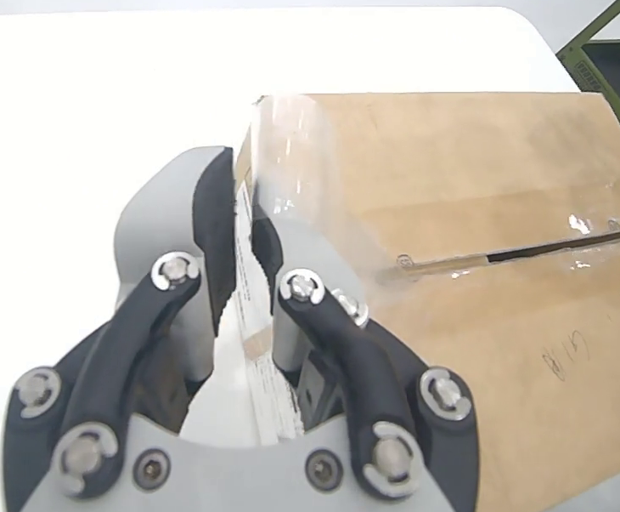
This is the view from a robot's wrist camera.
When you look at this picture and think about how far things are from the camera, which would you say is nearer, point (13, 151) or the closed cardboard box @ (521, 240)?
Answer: The closed cardboard box @ (521, 240)
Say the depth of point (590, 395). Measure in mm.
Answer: About 252 mm
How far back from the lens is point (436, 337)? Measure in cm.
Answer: About 22.8 cm
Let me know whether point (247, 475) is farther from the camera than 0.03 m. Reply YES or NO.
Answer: YES
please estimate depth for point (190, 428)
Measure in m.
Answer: About 0.319 m
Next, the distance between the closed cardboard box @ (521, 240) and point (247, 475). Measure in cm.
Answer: About 25.2 cm
